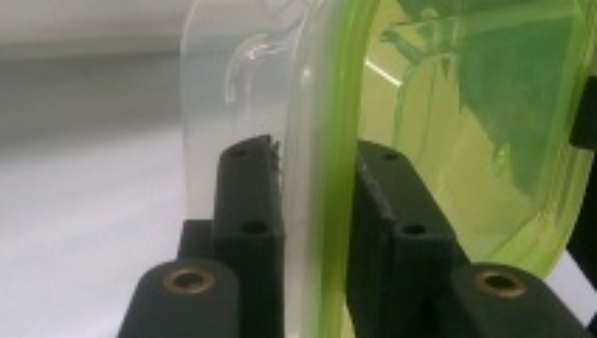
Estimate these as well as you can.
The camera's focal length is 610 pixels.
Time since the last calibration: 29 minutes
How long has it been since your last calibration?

29 minutes

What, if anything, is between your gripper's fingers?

The edges of clear and green plastic containers are between the fingers.

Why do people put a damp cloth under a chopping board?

It stops the board from sliding around while they cut.

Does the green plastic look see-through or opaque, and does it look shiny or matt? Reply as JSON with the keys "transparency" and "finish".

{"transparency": "see-through", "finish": "shiny"}

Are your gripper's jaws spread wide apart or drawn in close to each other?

The jaws are drawn in close to each other.

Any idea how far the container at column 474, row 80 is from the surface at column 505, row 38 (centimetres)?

That's roughly 1.5 centimeters.

